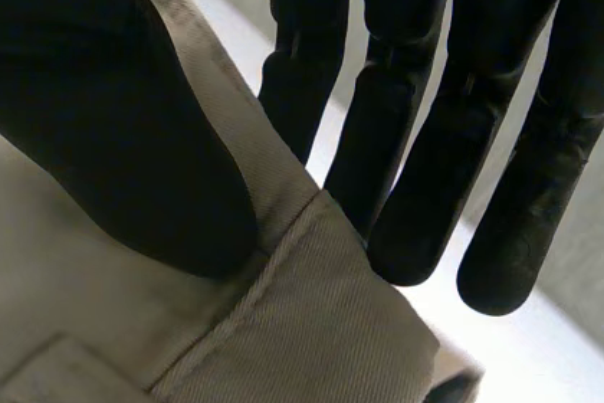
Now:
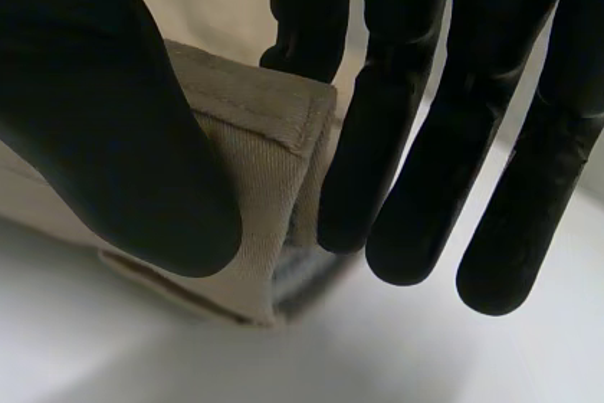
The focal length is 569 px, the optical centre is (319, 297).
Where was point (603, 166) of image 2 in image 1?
out of view
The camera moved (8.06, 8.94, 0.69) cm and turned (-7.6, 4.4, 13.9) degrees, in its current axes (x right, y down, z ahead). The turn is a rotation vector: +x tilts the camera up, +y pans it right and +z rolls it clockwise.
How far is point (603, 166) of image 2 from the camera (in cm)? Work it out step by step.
Same point in image 1: out of view, so can't triangulate
Estimated depth ~ 55.3 cm
